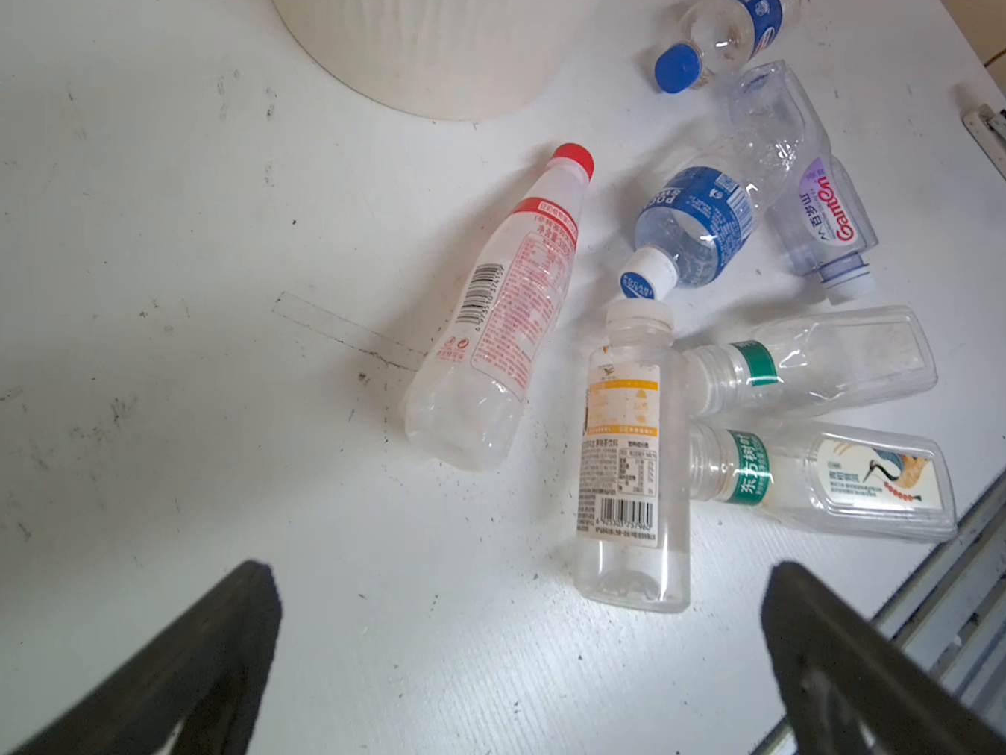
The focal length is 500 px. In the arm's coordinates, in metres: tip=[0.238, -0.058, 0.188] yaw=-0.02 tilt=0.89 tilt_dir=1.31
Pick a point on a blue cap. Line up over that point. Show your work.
Blue cap: pixel (681, 63)
Where the gripper would land: (413, 554)
Error right in the picture ≈ 0.168 m
Error up in the picture ≈ 0.313 m
Picture right, in the arm's axes = (cos(yaw), sin(yaw)) = (cos(-0.02), sin(-0.02)) = (1.000, -0.020)
Picture up, in the arm's axes = (-sin(yaw), cos(yaw)) = (0.020, 1.000)
Move = error right · picture right + error up · picture up = 0.168 · (1.000, -0.020) + 0.313 · (0.020, 1.000) = (0.174, 0.310) m
Goal = tip + move = (0.238, -0.058) + (0.174, 0.310) = (0.412, 0.252) m
Length of the move = √(0.174² + 0.310²) = 0.355 m
Lined up already (within 0.02 m)? 0.355 ≥ 0.02, so no
